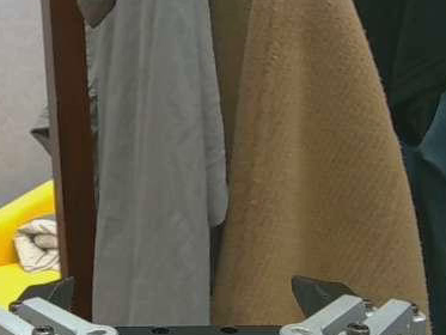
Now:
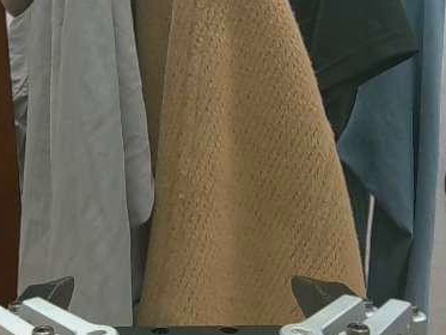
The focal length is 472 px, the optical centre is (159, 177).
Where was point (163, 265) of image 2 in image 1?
[235, 265]
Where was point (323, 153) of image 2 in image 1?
[390, 165]
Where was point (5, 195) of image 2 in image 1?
[82, 196]
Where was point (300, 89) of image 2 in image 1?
[369, 103]
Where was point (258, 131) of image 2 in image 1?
[328, 142]
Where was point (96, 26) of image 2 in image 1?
[182, 48]
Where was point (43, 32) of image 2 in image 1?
[128, 51]
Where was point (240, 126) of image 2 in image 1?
[310, 137]
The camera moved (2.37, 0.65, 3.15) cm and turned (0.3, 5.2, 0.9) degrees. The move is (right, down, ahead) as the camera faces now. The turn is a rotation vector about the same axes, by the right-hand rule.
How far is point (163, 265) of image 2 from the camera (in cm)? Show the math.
Same point in image 1: (235, 265)
Lens distortion: small
With the camera's turn undone = (235, 265) rotated by (-0.3, -5.2, -0.9) degrees = (193, 266)
Parallax in x = 193 − 163 = 30 px
Pixels from centre = 193 − 159 = 34 px
Depth = (focal length × move right − pixels from centre × move ahead) / parallax = (472 × 2.37 − 34 × 3.15) / 30 = (1118.64 − 107.1) / 30 = 1011.54 / 30 = 33.7 cm
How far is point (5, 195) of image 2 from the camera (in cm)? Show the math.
Same point in image 1: (82, 196)
Lens distortion: small
With the camera's turn undone = (82, 196) rotated by (-0.3, -5.2, -0.9) degrees = (38, 200)
Parallax in x = 38 − 5 = 33 px
Pixels from centre = 38 − 159 = -121 px
Depth = (focal length × move right − pixels from centre × move ahead) / parallax = (472 × 2.37 − (-121) × 3.15) / 33 = (1118.64 − (-381.15)) / 33 = 1499.79 / 33 = 45.4 cm
